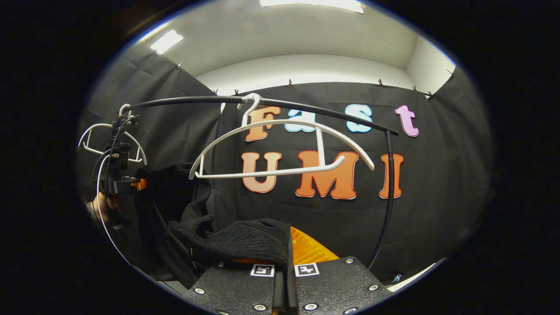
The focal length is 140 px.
point (367, 132) / point (202, 89) distance (cm): 134.1
point (205, 141) / point (176, 151) distance (cm): 28.0
point (279, 65) / point (368, 119) distance (cm): 122.5
distance from camera to point (202, 89) (cm): 91.5
point (318, 187) camera range (cm): 81.8
